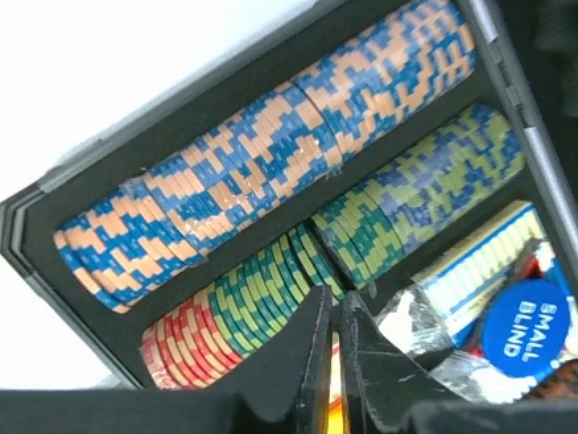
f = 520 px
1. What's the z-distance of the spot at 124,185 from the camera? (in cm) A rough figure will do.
19 cm.
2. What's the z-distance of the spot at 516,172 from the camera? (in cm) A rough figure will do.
22 cm.
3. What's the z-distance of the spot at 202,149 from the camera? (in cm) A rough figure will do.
19 cm.
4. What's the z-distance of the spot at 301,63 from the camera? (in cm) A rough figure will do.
20 cm.
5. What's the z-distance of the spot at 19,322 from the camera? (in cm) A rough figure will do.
25 cm.
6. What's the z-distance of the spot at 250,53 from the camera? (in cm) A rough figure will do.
20 cm.
